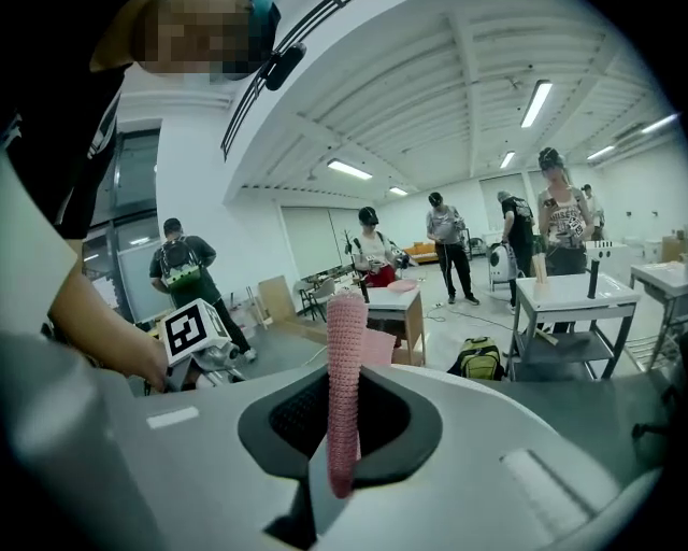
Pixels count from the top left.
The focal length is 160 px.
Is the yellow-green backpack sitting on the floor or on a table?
floor
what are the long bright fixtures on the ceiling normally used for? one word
Lighting
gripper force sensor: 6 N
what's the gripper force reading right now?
6 N
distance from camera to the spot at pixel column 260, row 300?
Roughly 9.8 feet.
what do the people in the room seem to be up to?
Working with handheld devices and wearable gear
